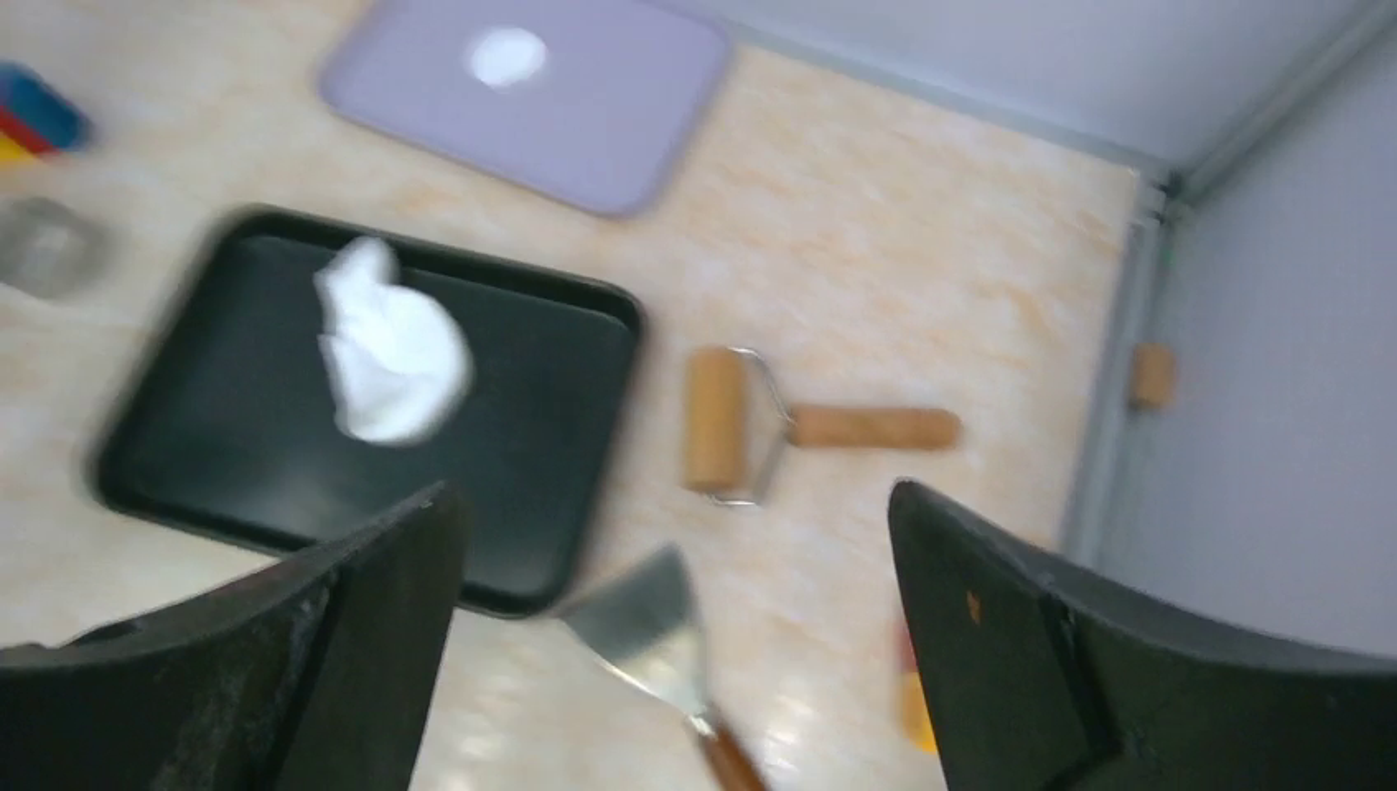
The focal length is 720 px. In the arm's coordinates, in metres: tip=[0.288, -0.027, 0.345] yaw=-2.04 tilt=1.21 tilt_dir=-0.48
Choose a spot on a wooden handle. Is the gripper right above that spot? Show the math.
Wooden handle: pixel (728, 758)
Spot straight below the gripper: (673, 606)
Gap right in the image ≈ 0.034 m
Gap up in the image ≈ -0.090 m
Image right, in the arm's axes = (cos(yaw), sin(yaw)) = (cos(-2.04), sin(-2.04)) = (-0.452, -0.892)
Image up, in the arm's axes = (-sin(yaw), cos(yaw)) = (0.892, -0.452)
Move = gap right · image right + gap up · image up = 0.034 · (-0.452, -0.892) + (-0.090) · (0.892, -0.452) = (-0.096, 0.010) m
Goal = tip + move = (0.288, -0.027) + (-0.096, 0.010) = (0.192, -0.017) m
Length of the move = √((-0.096)² + 0.010²) = 0.097 m
Lined up (within 0.02 m)? 0.097 ≥ 0.02, so no
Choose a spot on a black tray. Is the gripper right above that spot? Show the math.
Black tray: pixel (544, 412)
Spot straight below the gripper: (673, 606)
Gap right in the image ≈ -0.094 m
Gap up in the image ≈ 0.133 m
Image right, in the arm's axes = (cos(yaw), sin(yaw)) = (cos(-2.04), sin(-2.04)) = (-0.452, -0.892)
Image up, in the arm's axes = (-sin(yaw), cos(yaw)) = (0.892, -0.452)
Move = gap right · image right + gap up · image up = -0.094 · (-0.452, -0.892) + 0.133 · (0.892, -0.452) = (0.161, 0.024) m
Goal = tip + move = (0.288, -0.027) + (0.161, 0.024) = (0.449, -0.003) m
Length of the move = √(0.161² + 0.024²) = 0.163 m
Lined up (within 0.02 m)? 0.163 ≥ 0.02, so no
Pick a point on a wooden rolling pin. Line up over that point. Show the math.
Wooden rolling pin: pixel (720, 422)
Spot straight below the gripper: (673, 606)
Gap right in the image ≈ 0.029 m
Gap up in the image ≈ 0.113 m
Image right, in the arm's axes = (cos(yaw), sin(yaw)) = (cos(-2.04), sin(-2.04)) = (-0.452, -0.892)
Image up, in the arm's axes = (-sin(yaw), cos(yaw)) = (0.892, -0.452)
Move = gap right · image right + gap up · image up = 0.029 · (-0.452, -0.892) + 0.113 · (0.892, -0.452) = (0.088, -0.077) m
Goal = tip + move = (0.288, -0.027) + (0.088, -0.077) = (0.376, -0.104) m
Length of the move = √(0.088² + (-0.077)²) = 0.117 m
Lined up to begin with (within 0.02 m)? 0.117 ≥ 0.02, so no
